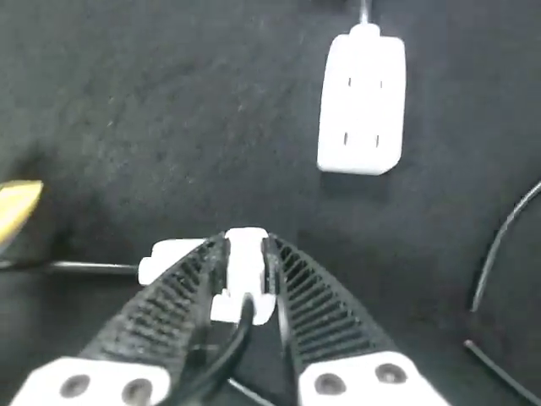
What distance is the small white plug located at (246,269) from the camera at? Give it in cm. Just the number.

12

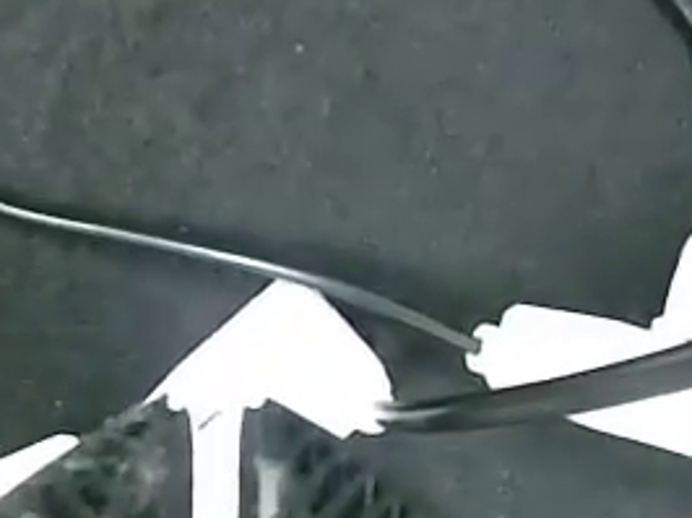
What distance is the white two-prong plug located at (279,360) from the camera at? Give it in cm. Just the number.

23

